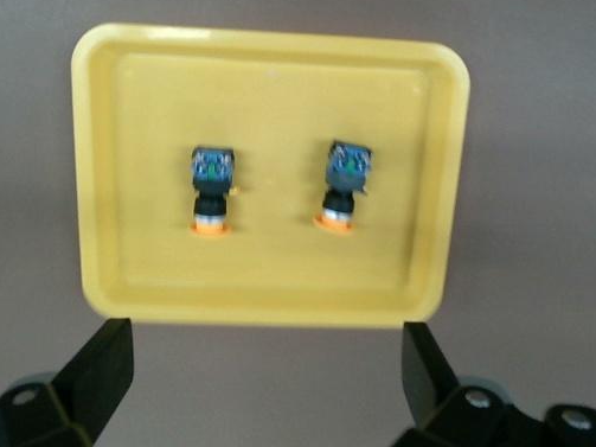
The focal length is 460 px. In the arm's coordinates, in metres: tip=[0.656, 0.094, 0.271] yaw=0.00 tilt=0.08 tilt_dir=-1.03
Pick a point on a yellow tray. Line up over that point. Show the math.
Yellow tray: pixel (264, 306)
Going straight down, the gripper lands at: (276, 175)
Offset right in the image ≈ -0.014 m
Offset up in the image ≈ -0.125 m
Image right, in the arm's axes = (cos(yaw), sin(yaw)) = (cos(0.00), sin(0.00)) = (1.000, 0.000)
Image up, in the arm's axes = (-sin(yaw), cos(yaw)) = (0.000, 1.000)
Move = offset right * image right + offset up * image up = -0.014 * (1.000, 0.000) + (-0.125) * (0.000, 1.000) = (-0.014, -0.125) m
Goal = tip + move = (0.656, 0.094) + (-0.014, -0.125) = (0.642, -0.031) m
Distance to move = sqrt((-0.014)^2 + (-0.125)^2) = 0.126 m
Already lined up (within 0.02 m)? 0.126 >= 0.02, so no
